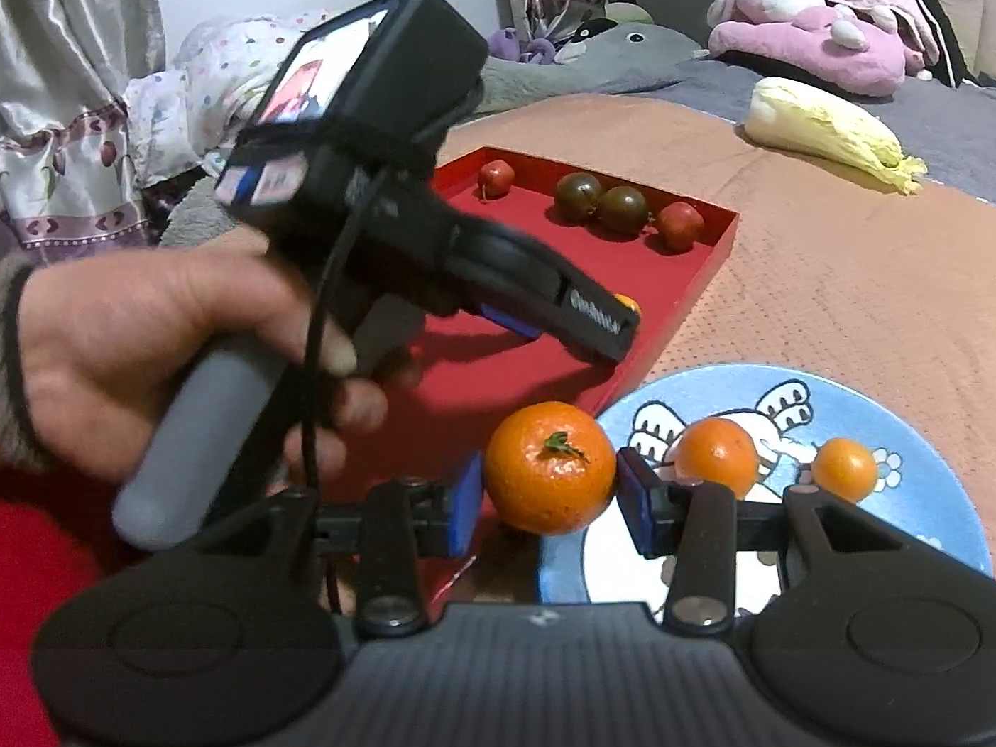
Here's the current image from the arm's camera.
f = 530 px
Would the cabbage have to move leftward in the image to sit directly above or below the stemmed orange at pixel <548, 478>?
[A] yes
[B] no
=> A
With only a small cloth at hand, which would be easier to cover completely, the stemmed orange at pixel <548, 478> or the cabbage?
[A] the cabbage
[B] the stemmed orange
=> B
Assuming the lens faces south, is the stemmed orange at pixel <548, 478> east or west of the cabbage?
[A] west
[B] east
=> B
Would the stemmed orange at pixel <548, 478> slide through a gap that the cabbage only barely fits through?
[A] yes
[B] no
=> A
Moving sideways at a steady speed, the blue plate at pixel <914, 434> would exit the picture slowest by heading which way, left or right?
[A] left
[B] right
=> A
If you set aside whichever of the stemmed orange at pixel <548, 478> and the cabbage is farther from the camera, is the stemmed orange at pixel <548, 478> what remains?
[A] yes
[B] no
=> A
